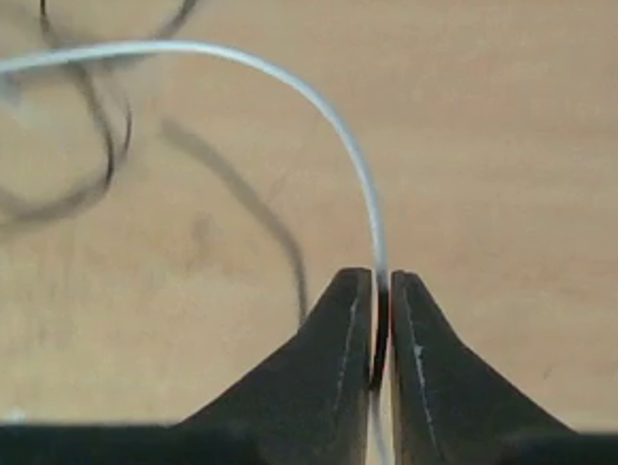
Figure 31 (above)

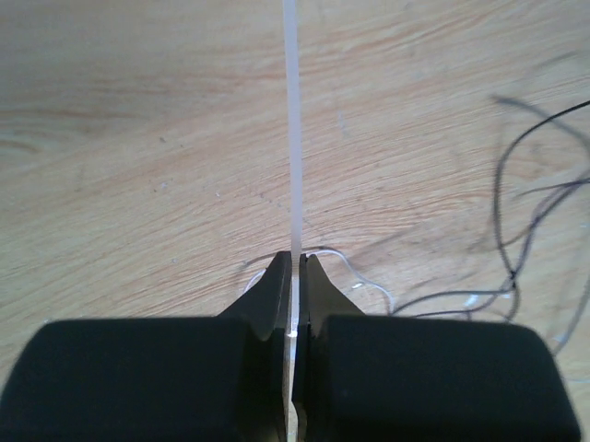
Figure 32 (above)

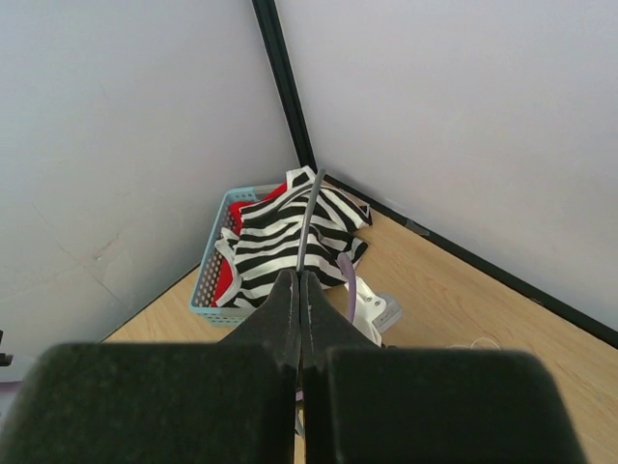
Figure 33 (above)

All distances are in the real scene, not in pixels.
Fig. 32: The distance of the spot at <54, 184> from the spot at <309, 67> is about 16.7 centimeters.
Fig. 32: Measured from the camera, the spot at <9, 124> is 19.4 centimeters away.
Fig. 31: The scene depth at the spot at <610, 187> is 41.1 centimeters.
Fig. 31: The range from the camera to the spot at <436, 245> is 41.8 centimeters.
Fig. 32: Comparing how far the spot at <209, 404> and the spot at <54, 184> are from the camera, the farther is the spot at <54, 184>.
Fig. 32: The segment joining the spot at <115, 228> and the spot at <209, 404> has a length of 21.6 centimeters.
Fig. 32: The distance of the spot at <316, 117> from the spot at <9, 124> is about 17.5 centimeters.
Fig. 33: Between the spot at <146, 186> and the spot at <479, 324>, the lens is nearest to the spot at <479, 324>.
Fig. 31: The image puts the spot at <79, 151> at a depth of 46.6 centimeters.
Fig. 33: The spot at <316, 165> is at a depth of 96.2 centimeters.
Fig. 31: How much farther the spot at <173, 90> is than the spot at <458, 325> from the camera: 6.3 centimeters.
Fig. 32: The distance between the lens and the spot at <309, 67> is 22.6 centimeters.
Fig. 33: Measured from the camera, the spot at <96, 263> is 73.1 centimeters away.
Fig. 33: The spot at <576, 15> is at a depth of 36.0 centimeters.
